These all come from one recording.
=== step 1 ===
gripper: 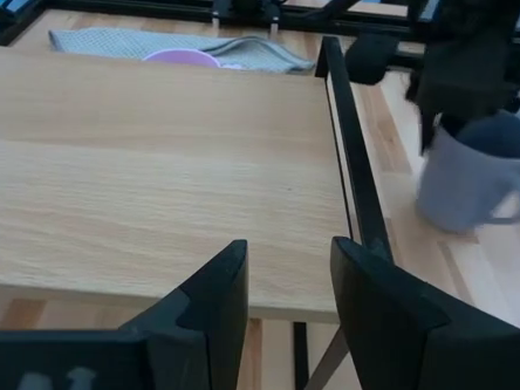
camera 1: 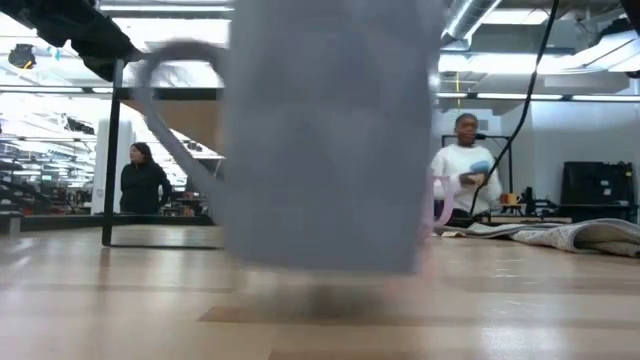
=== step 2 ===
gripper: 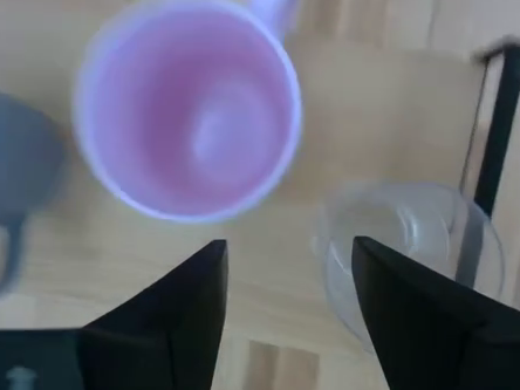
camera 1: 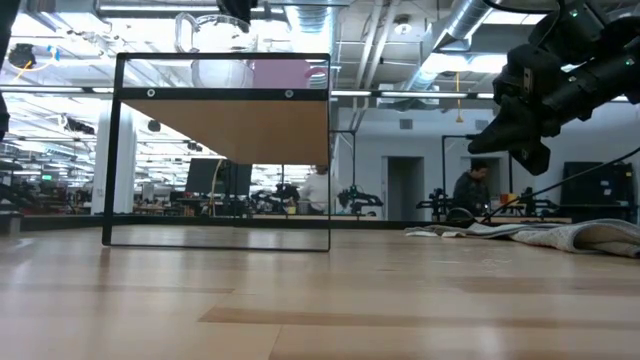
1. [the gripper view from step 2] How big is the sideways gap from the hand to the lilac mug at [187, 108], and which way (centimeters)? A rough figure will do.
left 5cm
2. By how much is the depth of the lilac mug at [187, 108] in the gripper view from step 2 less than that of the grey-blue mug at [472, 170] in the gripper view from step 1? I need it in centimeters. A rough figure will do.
12cm
